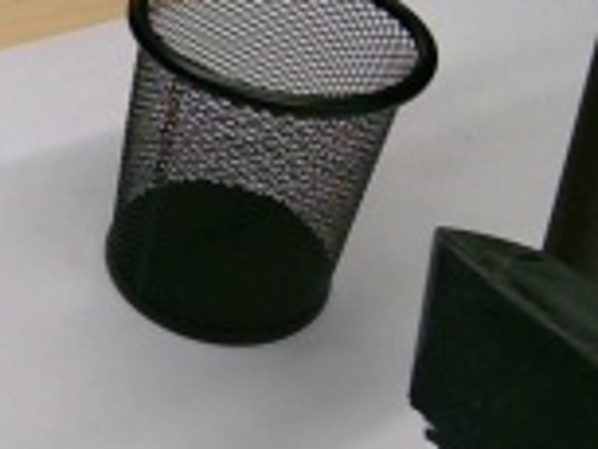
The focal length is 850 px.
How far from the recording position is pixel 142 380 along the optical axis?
0.881ft

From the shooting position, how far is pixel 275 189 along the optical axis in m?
0.251

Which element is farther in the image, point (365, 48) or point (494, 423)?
point (365, 48)

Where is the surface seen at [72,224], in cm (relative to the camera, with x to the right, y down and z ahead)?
(-8.6, 0.0, 31.7)

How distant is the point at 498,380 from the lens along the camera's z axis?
0.093m

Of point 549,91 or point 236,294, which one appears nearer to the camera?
point 236,294

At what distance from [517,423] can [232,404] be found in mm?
190

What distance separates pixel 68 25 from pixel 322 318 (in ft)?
0.835

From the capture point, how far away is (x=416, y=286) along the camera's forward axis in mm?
338

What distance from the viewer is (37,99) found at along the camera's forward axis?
37.4 centimetres

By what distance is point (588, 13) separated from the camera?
0.576 metres

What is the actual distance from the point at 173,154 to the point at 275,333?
79 mm

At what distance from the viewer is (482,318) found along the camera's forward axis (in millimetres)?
96

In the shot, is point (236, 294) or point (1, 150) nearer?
point (236, 294)

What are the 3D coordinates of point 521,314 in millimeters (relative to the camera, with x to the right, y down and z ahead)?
(21, 9, 90)

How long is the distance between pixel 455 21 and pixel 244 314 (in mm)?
300

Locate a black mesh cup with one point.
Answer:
[267, 146]

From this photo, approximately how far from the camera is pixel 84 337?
0.903ft
